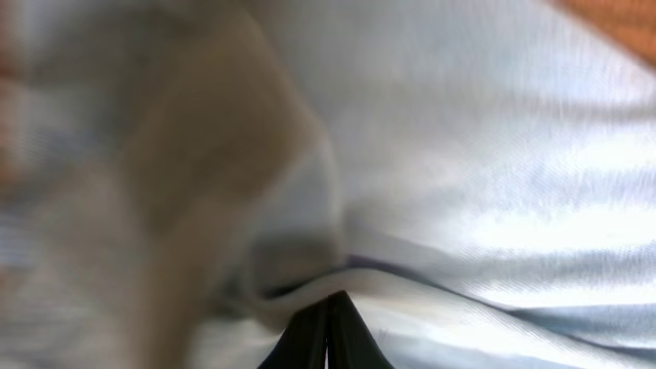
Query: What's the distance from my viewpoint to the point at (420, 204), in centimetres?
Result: 10.3
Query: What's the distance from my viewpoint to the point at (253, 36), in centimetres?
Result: 8.1
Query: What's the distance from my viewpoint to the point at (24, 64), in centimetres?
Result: 7.8
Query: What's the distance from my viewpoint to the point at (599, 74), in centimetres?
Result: 9.4
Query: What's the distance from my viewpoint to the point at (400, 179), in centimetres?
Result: 10.0
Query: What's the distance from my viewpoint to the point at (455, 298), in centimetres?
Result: 11.5
